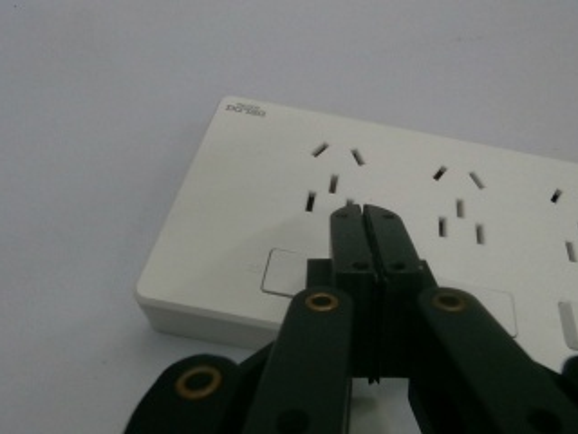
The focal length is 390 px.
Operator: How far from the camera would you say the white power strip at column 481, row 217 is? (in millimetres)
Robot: 127 millimetres
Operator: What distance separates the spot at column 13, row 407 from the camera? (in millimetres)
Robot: 115 millimetres
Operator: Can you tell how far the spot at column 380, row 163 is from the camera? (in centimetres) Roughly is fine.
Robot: 14 centimetres
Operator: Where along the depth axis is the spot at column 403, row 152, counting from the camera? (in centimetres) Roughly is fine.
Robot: 14 centimetres
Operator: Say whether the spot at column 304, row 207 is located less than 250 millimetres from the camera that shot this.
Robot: yes
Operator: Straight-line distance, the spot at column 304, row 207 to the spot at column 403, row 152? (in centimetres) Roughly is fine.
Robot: 5 centimetres
